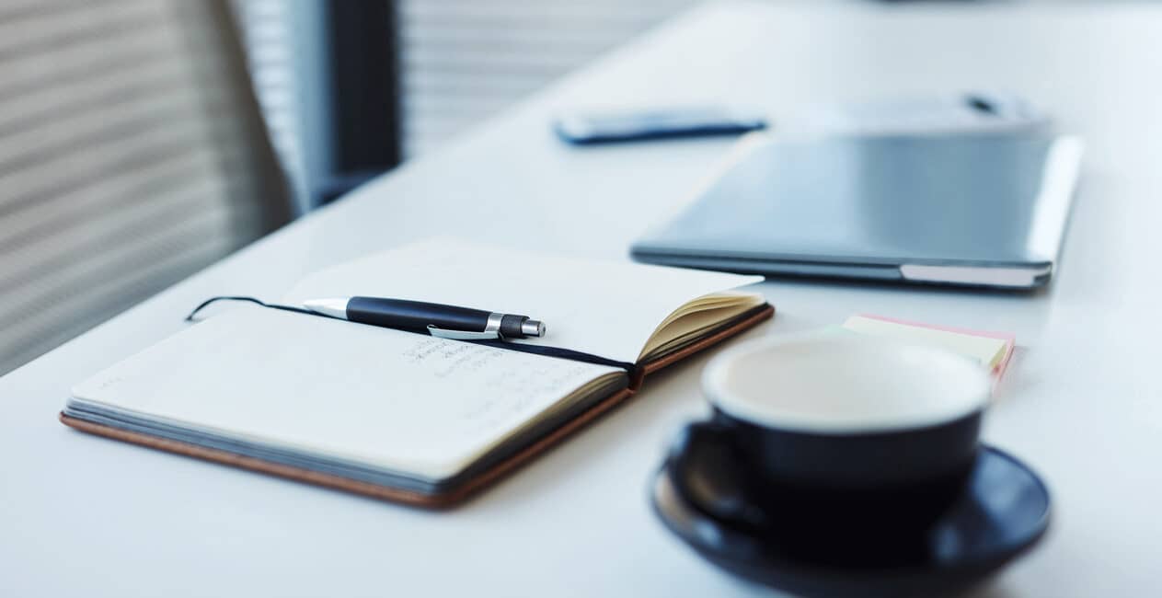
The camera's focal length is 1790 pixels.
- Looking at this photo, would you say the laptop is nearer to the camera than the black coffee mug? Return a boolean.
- False
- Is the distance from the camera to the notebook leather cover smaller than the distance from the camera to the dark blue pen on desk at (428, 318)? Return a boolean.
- True
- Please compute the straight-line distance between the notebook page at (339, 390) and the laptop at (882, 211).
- Around 33.4 cm.
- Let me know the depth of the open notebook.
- 71.0 cm, roughly.
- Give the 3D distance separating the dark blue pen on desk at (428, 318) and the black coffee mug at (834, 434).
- Approximately 25.8 cm.
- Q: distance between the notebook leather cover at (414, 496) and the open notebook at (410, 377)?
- Around 8.1 cm, point to point.
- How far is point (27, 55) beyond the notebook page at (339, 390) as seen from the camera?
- 44.5 cm farther.
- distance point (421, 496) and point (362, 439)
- Best guess: 3.5 cm.
